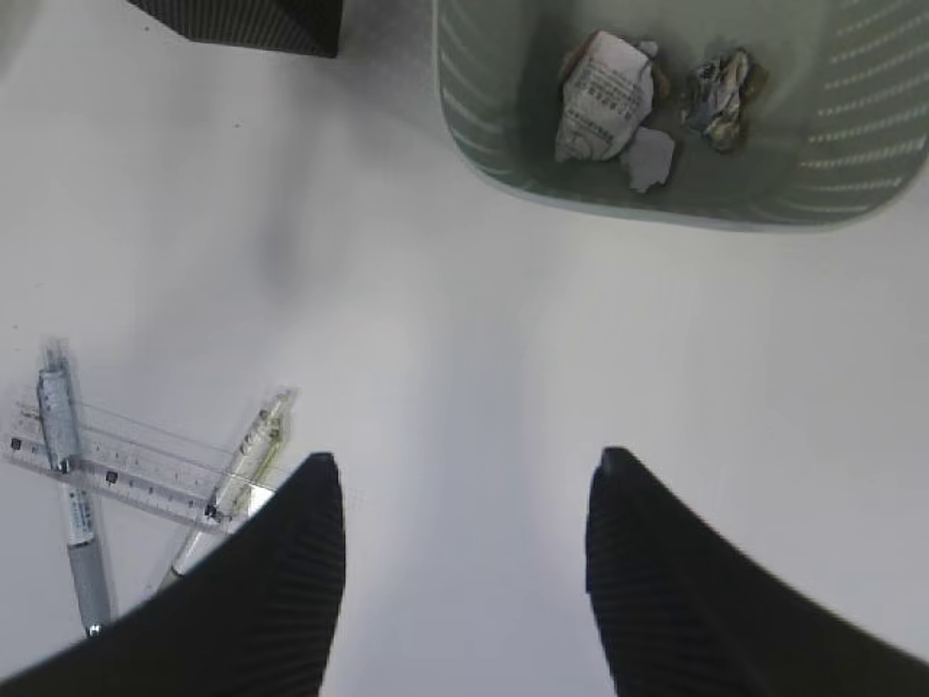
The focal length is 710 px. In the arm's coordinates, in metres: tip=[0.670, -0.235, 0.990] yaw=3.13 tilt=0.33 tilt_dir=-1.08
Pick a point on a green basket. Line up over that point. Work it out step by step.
Green basket: pixel (833, 148)
Where the gripper would land: (524, 320)
Gap right in the image ≈ 0.115 m
Gap up in the image ≈ 0.069 m
Image right, in the arm's axes = (cos(yaw), sin(yaw)) = (cos(3.13), sin(3.13)) = (-1.000, 0.012)
Image up, in the arm's axes = (-sin(yaw), cos(yaw)) = (-0.012, -1.000)
Move = gap right · image right + gap up · image up = 0.115 · (-1.000, 0.012) + 0.069 · (-0.012, -1.000) = (-0.116, -0.068) m
New position = tip + move = (0.670, -0.235) + (-0.116, -0.068) = (0.554, -0.303) m
Distance to move = √((-0.116)² + (-0.068)²) = 0.134 m
Already lined up (within 0.02 m)? 0.134 ≥ 0.02, so no
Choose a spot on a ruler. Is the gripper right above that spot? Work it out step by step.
Ruler: pixel (163, 472)
Where the gripper would land: (524, 320)
Gap right in the image ≈ -0.168 m
Gap up in the image ≈ -0.075 m
Image right, in the arm's axes = (cos(yaw), sin(yaw)) = (cos(3.13), sin(3.13)) = (-1.000, 0.012)
Image up, in the arm's axes = (-sin(yaw), cos(yaw)) = (-0.012, -1.000)
Move = gap right · image right + gap up · image up = -0.168 · (-1.000, 0.012) + (-0.075) · (-0.012, -1.000) = (0.169, 0.073) m
New position = tip + move = (0.670, -0.235) + (0.169, 0.073) = (0.839, -0.162) m
Distance to move = √(0.169² + 0.073²) = 0.184 m
Lined up (within 0.02 m)? 0.184 ≥ 0.02, so no
